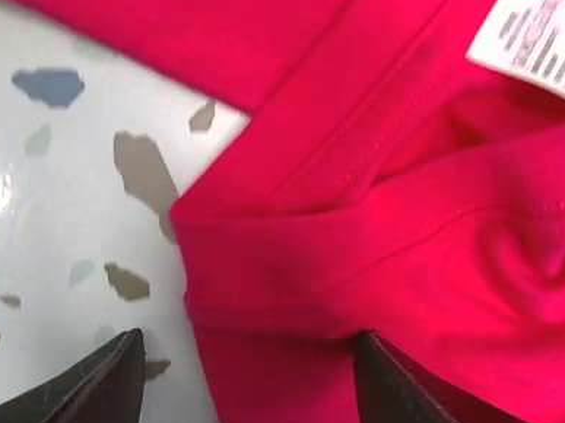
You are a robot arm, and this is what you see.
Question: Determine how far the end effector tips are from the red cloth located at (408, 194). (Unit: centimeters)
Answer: 5.7 cm

